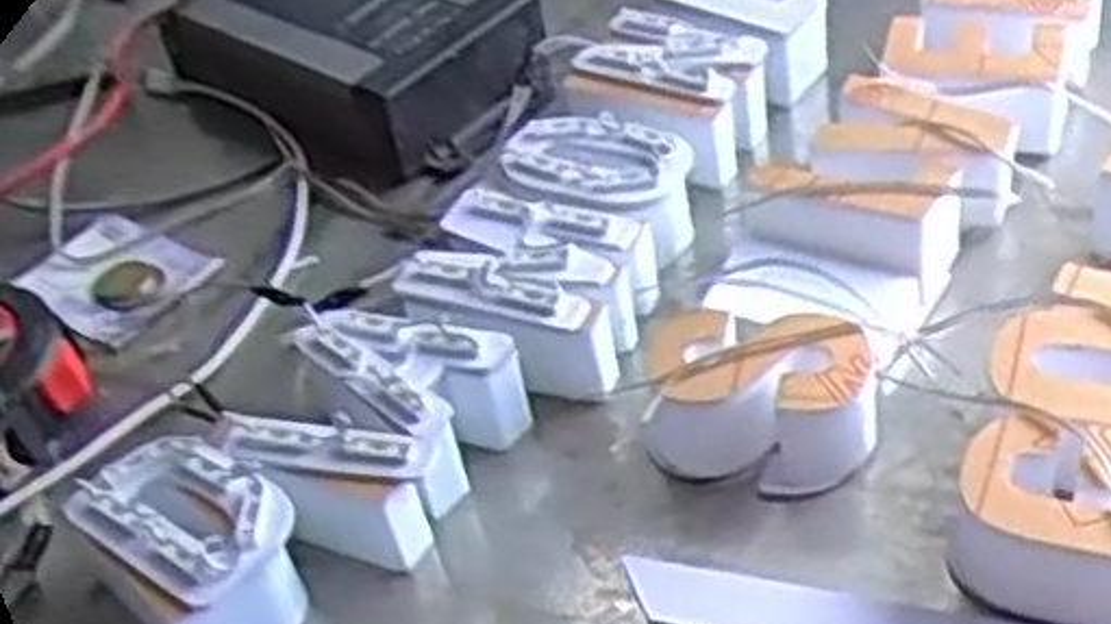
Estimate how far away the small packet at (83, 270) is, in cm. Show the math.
Edge pixels: (11, 283), (223, 259)
True span ≈ 9.8 cm
Span in the image = sqrt((223 - 11)^2 + (283 - 259)^2) = 213 px
Focal length ≈ 1500 px
Distance = focal length * true span / span in the image = 1500 * 9.8 / 213 = 69.0 cm
